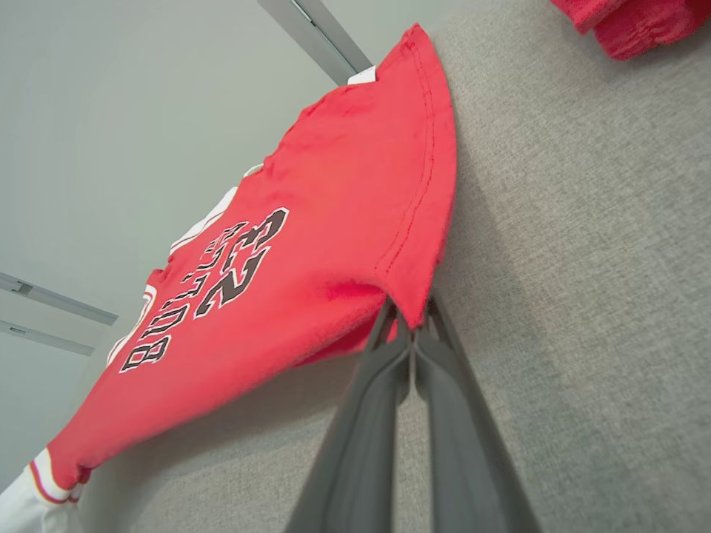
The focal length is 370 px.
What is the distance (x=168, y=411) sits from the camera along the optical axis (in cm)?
18.7

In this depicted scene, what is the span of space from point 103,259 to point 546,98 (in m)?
1.06

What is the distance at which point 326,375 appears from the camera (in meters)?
0.18

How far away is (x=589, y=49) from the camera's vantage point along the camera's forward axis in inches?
5.89

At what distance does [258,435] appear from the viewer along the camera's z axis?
0.632 feet

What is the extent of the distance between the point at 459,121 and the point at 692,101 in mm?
102

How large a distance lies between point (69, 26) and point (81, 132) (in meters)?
0.19

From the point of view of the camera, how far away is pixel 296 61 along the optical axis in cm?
60.4

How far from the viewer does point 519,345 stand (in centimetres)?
12.0

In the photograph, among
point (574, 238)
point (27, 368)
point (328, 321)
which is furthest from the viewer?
point (27, 368)

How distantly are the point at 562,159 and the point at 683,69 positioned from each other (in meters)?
0.05

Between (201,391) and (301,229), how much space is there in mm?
98

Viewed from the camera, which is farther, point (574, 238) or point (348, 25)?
point (348, 25)

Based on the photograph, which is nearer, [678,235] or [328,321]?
[678,235]

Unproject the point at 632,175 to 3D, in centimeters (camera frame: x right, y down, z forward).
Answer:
(9.6, -3.2, 11.5)

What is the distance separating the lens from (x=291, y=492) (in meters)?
0.16

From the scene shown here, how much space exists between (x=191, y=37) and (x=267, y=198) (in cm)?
45.3

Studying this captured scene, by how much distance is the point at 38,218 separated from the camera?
0.84m

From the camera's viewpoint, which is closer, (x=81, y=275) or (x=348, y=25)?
(x=348, y=25)

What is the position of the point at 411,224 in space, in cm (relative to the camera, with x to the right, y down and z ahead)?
(2.1, -1.6, 13.7)

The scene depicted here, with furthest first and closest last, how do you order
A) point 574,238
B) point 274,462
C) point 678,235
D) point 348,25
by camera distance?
point 348,25 → point 274,462 → point 574,238 → point 678,235

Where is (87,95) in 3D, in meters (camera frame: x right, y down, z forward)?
(-0.450, -0.287, 0.644)

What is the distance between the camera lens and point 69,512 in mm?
233
